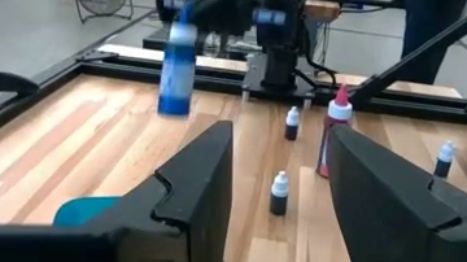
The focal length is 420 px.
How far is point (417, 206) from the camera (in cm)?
6.6
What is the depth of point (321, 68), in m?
0.811
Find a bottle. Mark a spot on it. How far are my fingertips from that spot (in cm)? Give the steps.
Where the fingertips would meet: pixel (288, 145), depth ≈ 11.0 cm
Bottle: pixel (279, 191), depth ≈ 45.3 cm
Ahead = object depth − fingertip depth = 45.3 − 11.0 = 34.3 cm
Right of the fingertips ≈ 2.2 cm
Down from the fingertips ≈ 11.0 cm
Total distance = √(ahead² + right² + down²) = √(34.3² + 2.2² + 11.0²) = 36.1 cm
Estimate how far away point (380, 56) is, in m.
3.371
